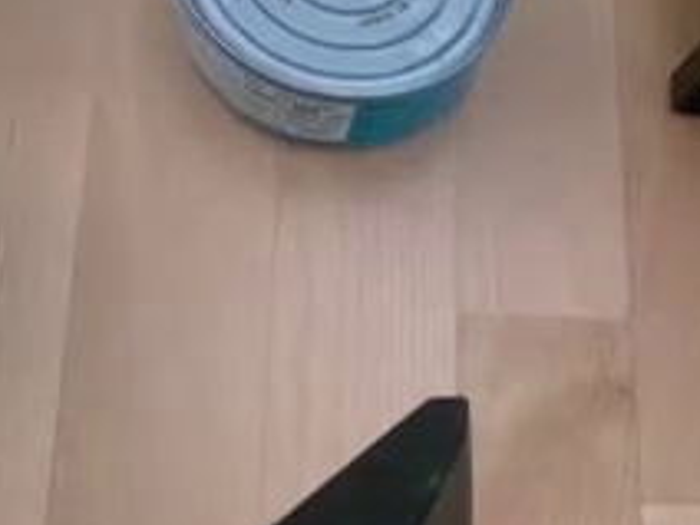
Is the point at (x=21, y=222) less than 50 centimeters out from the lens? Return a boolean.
true
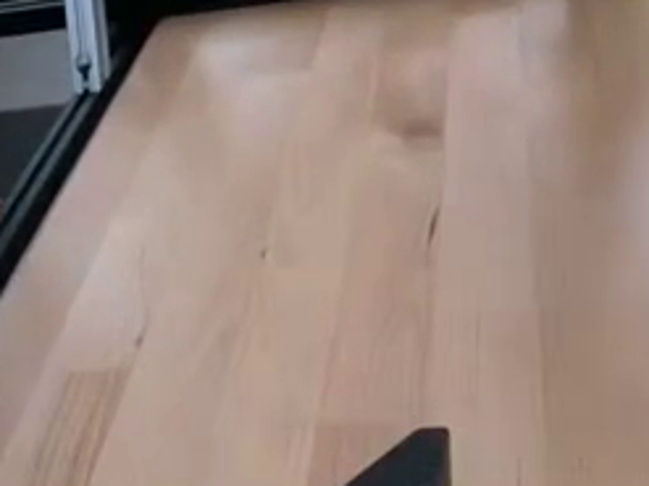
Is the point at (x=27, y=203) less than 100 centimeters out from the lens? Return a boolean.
true
